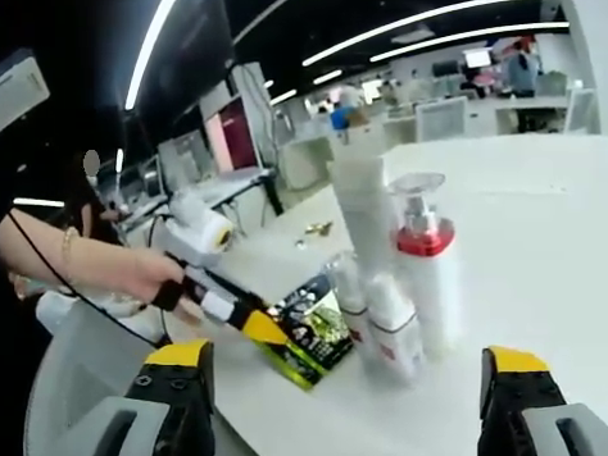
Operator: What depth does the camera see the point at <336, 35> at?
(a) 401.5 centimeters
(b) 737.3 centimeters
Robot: a
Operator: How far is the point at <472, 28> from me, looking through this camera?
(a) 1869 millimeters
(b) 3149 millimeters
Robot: b
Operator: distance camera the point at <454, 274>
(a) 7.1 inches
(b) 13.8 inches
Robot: a
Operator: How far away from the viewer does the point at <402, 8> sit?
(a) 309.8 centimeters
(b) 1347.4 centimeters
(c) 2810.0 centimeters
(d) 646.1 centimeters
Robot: a
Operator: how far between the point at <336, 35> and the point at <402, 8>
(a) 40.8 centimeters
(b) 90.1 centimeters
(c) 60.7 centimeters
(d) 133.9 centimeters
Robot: d
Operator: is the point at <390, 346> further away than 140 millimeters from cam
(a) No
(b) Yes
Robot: b
